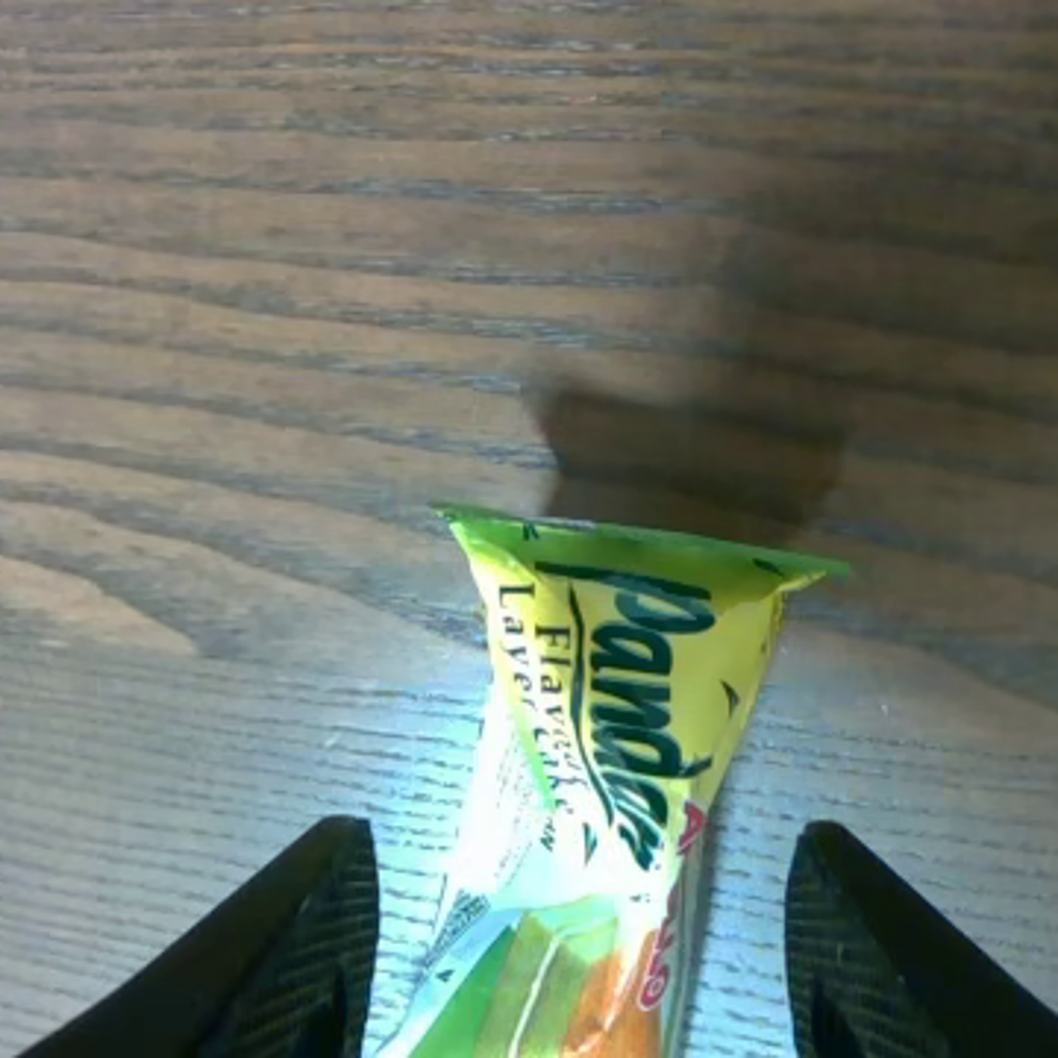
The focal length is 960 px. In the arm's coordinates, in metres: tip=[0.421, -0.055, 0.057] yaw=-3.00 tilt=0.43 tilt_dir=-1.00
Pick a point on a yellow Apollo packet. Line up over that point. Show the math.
Yellow Apollo packet: pixel (636, 612)
Where the gripper would land: (612, 773)
Gap right in the picture ≈ 0.002 m
Gap up in the picture ≈ 0.021 m
Picture right, in the arm's axes = (cos(yaw), sin(yaw)) = (cos(-3.00), sin(-3.00)) = (-0.990, -0.141)
Picture up, in the arm's axes = (-sin(yaw), cos(yaw)) = (0.141, -0.990)
Move = gap right × picture right + gap up × picture up = 0.002 × (-0.990, -0.141) + 0.021 × (0.141, -0.990) = (0.001, -0.021) m
Goal = tip + move = (0.421, -0.055) + (0.001, -0.021) = (0.422, -0.076) m
Distance to move = √(0.001² + (-0.021)²) = 0.021 m
Lined up before the move (within 0.02 m)? 0.021 ≥ 0.02, so no
